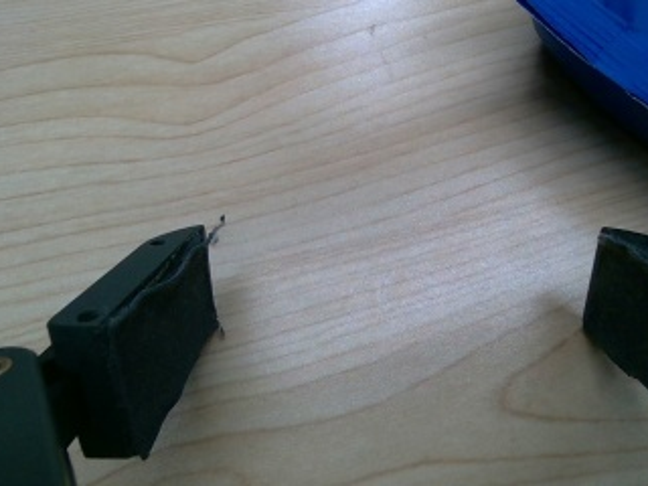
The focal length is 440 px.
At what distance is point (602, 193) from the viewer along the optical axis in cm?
10.9

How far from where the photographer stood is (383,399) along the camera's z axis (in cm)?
9.2

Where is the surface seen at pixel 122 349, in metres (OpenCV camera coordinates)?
(-0.028, 0.015, 0.063)

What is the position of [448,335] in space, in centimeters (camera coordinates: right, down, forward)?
(2.8, 2.1, 9.7)

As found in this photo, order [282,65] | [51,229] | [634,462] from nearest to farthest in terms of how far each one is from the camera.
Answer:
[634,462]
[51,229]
[282,65]

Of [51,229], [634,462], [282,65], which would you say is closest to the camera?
[634,462]

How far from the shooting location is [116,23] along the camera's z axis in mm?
151

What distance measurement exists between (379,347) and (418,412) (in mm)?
16

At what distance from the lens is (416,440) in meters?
0.088

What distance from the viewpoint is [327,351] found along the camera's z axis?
98 mm

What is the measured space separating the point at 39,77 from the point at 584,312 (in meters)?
0.167

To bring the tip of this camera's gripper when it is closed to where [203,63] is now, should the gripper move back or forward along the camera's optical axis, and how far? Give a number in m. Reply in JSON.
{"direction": "forward", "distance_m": 0.029}

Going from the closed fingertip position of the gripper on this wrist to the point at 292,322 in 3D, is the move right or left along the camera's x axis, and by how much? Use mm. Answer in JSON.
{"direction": "left", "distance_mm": 25}

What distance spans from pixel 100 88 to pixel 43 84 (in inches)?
0.72

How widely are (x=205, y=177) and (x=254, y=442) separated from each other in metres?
0.068

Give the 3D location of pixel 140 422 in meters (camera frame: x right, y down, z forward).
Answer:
(-0.027, 0.027, 0.068)

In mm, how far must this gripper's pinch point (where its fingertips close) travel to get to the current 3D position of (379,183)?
19

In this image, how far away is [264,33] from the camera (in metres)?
0.144

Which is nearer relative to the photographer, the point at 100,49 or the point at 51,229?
the point at 51,229

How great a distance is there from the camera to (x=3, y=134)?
132 millimetres

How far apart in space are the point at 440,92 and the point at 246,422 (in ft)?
0.337

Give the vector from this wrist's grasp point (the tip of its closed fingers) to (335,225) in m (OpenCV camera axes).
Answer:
(-0.015, -0.006, 0.000)

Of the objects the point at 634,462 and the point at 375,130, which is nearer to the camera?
the point at 634,462

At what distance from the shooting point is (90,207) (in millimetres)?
119

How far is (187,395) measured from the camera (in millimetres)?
96

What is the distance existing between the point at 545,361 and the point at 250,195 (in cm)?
8.1

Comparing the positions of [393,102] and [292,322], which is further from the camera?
[393,102]
